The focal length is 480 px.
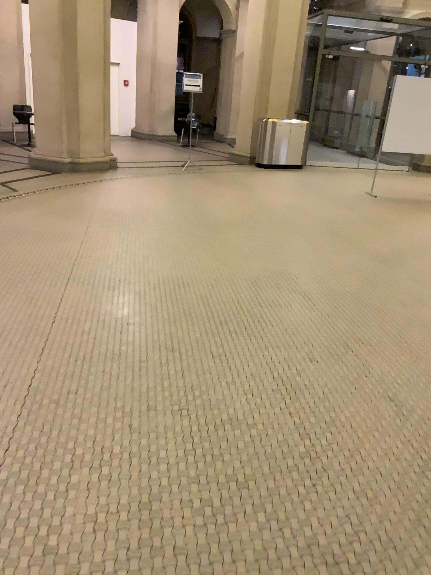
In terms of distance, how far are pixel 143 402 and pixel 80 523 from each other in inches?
29.2

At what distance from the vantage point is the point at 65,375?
2547 millimetres

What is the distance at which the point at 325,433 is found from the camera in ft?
7.45

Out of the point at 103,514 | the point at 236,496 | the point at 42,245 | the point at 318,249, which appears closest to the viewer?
the point at 103,514

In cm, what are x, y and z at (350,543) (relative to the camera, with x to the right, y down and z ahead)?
(49, 94, 172)

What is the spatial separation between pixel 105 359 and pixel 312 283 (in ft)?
6.79

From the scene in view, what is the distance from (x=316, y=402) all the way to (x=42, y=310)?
1.90 meters

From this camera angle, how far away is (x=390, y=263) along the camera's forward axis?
15.7 ft

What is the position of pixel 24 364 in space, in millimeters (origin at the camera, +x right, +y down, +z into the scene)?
(-1043, 454, 2619)

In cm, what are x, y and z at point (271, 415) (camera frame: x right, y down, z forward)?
(28, 67, 237)

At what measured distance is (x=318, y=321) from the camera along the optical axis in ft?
11.2

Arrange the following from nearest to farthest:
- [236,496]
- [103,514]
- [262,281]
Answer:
[103,514], [236,496], [262,281]

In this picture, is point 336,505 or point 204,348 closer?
point 336,505

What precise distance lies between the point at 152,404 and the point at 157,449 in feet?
1.07

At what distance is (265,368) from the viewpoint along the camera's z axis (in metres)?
2.78

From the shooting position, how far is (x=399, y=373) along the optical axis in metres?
2.84

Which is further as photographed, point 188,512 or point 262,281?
point 262,281

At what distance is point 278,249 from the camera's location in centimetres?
489

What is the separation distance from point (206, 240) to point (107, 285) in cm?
153

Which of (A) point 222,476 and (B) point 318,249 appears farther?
(B) point 318,249

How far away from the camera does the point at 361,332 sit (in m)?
3.32

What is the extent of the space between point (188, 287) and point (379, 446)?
2012mm

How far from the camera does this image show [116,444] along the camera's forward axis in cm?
208
